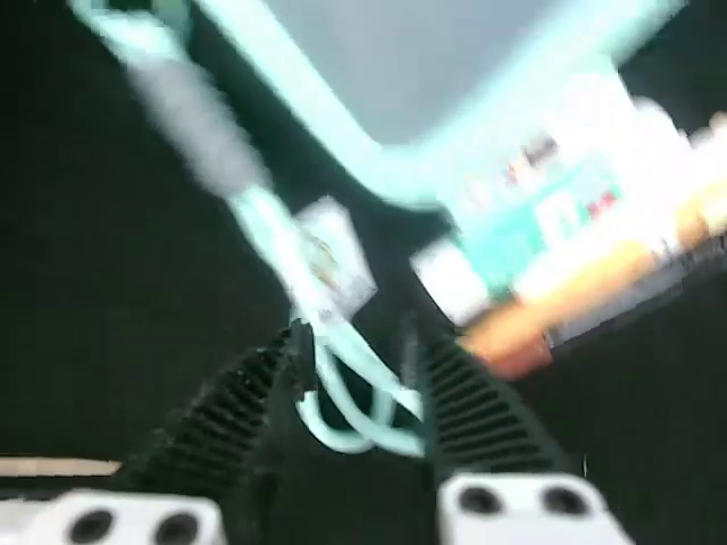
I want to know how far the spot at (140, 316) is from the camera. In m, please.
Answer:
0.15
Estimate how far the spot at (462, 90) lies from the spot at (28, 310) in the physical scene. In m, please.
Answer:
0.14
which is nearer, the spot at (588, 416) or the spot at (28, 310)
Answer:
spot at (28, 310)
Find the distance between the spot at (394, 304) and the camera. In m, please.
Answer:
0.17
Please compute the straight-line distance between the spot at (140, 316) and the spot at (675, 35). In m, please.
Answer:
0.18
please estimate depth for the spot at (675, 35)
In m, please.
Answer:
0.16
